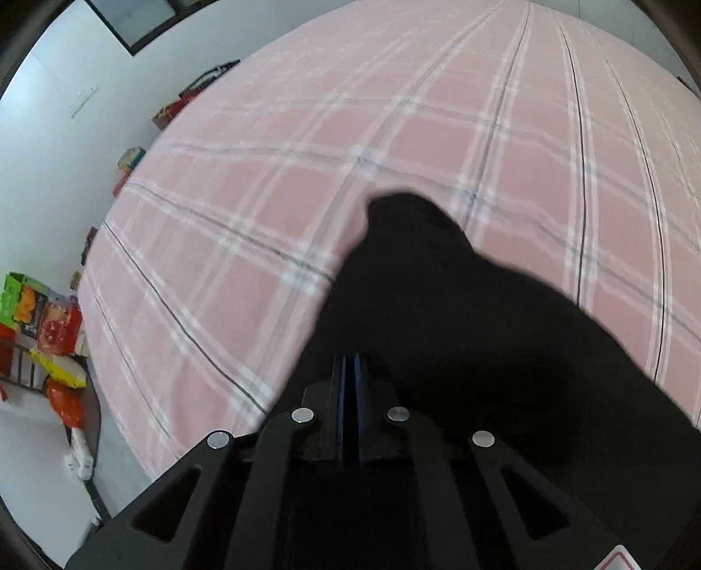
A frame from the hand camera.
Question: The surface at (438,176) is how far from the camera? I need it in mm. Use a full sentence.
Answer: From the look of it, the surface at (438,176) is 188 mm from the camera.

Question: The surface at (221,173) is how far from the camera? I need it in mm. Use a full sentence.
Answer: From the look of it, the surface at (221,173) is 281 mm from the camera.

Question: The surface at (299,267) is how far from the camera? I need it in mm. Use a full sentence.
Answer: From the look of it, the surface at (299,267) is 197 mm from the camera.

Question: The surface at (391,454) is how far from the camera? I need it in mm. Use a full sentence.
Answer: From the look of it, the surface at (391,454) is 61 mm from the camera.

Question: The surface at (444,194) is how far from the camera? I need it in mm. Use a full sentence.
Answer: From the look of it, the surface at (444,194) is 181 mm from the camera.

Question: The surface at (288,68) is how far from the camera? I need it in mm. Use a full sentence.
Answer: From the look of it, the surface at (288,68) is 369 mm from the camera.

